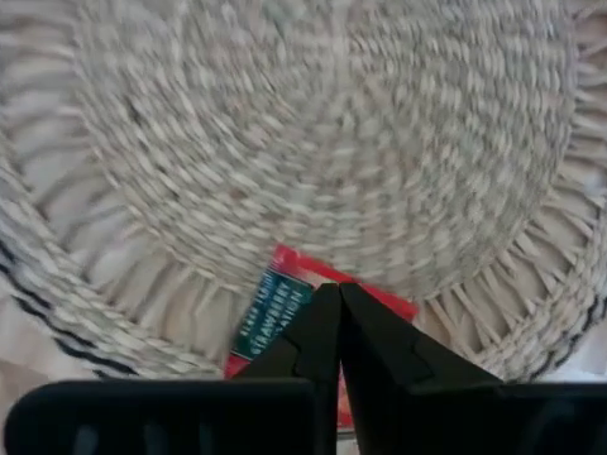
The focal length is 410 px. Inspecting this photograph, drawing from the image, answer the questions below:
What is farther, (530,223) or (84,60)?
(530,223)

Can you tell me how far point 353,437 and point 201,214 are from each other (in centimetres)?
13.0

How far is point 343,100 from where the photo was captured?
203 millimetres

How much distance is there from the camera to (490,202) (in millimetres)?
209

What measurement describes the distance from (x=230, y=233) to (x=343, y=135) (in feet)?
0.238

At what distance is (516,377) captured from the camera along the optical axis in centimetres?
20.7

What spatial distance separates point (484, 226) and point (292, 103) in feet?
0.378

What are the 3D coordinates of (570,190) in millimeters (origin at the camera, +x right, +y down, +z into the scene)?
(141, -20, 214)

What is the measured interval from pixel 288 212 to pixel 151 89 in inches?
3.44

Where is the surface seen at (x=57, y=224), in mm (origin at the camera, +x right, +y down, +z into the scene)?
(-112, -1, 186)

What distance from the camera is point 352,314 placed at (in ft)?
0.279

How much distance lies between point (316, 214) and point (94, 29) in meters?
0.136

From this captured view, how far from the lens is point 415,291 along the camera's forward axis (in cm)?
20.4

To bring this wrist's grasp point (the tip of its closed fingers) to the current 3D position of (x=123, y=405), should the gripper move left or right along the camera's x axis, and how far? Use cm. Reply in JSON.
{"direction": "left", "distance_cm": 2.6}

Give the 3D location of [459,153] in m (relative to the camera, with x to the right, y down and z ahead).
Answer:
(0.079, -0.038, 0.208)

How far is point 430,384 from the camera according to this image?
0.057 meters

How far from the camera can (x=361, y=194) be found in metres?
0.203

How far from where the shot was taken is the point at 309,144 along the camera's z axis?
0.657ft

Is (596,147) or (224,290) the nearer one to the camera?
(224,290)

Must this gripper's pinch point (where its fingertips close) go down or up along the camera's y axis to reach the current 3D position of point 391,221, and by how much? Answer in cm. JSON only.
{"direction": "up", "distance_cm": 2.3}

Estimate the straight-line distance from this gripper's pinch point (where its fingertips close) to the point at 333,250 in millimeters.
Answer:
91

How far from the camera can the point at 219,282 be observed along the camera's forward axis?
0.635 feet

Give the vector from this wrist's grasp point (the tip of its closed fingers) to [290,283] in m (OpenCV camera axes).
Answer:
(-0.016, 0.006, 0.085)

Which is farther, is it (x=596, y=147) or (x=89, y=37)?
(x=596, y=147)

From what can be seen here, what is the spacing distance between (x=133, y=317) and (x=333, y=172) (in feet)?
0.381
